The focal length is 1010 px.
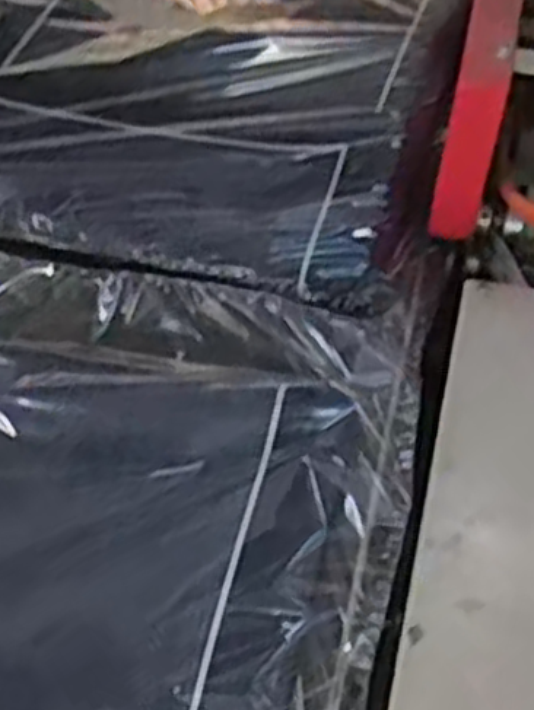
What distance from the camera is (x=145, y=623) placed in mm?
572

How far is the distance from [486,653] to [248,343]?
10.58 inches

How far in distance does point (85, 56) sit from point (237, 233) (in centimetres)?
27.2

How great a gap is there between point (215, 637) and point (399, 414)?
0.209 meters

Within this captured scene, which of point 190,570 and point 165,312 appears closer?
point 190,570

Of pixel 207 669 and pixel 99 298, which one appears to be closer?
pixel 207 669

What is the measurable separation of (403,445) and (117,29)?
51.5cm

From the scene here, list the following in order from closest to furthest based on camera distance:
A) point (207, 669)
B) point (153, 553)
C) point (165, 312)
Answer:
point (207, 669) < point (153, 553) < point (165, 312)

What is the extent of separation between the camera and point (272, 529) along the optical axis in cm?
59.6

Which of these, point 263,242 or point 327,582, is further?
point 263,242

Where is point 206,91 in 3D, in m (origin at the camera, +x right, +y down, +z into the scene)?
(-0.054, -0.230, 0.915)

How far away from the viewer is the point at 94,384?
663mm

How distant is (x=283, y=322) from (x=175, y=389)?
0.322 ft

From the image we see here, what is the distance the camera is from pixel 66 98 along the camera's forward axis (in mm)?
911

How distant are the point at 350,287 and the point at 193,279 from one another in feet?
0.374

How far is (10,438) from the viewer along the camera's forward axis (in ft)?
2.137

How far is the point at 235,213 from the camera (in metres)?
0.805

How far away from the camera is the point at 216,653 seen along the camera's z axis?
548mm

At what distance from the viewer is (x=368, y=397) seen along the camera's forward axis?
683 mm

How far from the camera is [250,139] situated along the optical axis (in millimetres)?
874

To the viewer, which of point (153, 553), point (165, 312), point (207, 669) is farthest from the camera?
point (165, 312)

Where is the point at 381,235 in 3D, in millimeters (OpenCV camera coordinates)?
(86, -89, 782)

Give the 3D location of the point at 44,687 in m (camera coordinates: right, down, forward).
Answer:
(-0.126, 0.188, 0.552)
